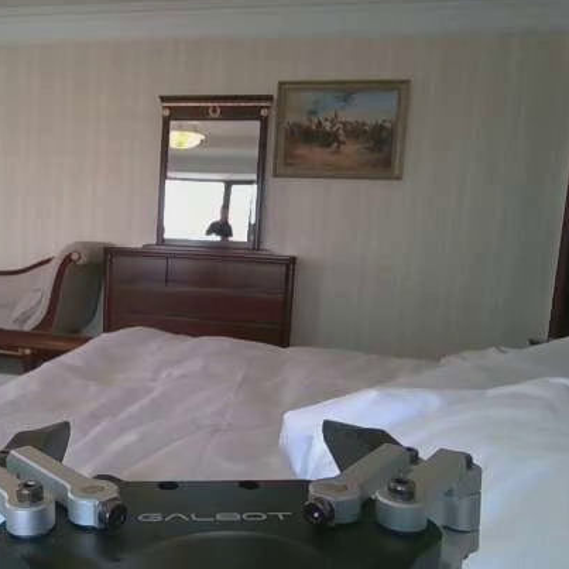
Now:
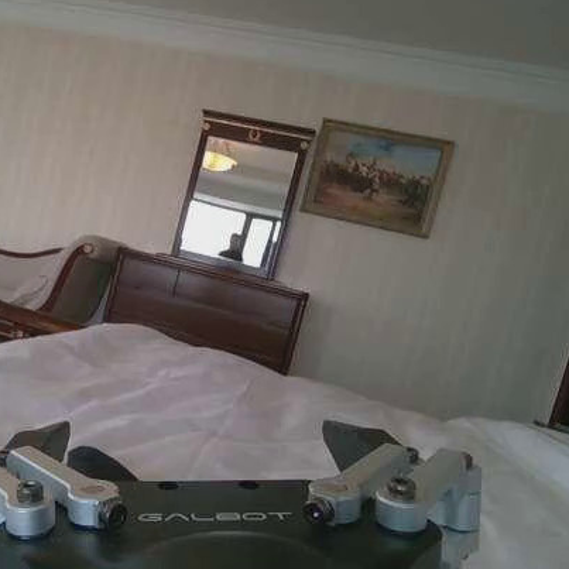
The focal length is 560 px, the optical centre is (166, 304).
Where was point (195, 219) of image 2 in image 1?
[175, 199]
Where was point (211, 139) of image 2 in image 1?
[173, 123]
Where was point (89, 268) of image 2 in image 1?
[80, 274]
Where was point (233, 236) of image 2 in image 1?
[216, 213]
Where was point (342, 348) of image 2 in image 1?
[338, 301]
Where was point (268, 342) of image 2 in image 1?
[265, 310]
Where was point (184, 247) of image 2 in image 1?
[167, 235]
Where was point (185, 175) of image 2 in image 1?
[155, 164]
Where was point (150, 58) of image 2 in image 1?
[98, 55]
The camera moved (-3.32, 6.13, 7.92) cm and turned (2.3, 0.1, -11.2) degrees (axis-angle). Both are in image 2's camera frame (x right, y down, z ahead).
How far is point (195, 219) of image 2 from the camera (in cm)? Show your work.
Match in image 1: (175, 199)
Lens distortion: small
Without the rotation = (175, 199) rotated by (-2.3, -0.1, 11.2) degrees = (192, 226)
Shift in y = 226 - 219 = 7 px, too small to triangulate
Estimated depth ~ 354.7 cm
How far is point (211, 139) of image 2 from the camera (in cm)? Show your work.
Match in image 1: (173, 123)
Lens distortion: small
Without the rotation = (173, 123) rotated by (-2.3, -0.1, 11.2) degrees = (204, 152)
Shift in y = 152 - 139 = 13 px
Pixels from centre = 152 - 304 = -152 px
Depth = (focal length * move down - pixels from centre * move ahead) / shift = (560 * 6.13 - (-152) * 7.92) / 13 = (3432.8 - (-1203.84)) / 13 = 4636.64 / 13 = 356.7 cm
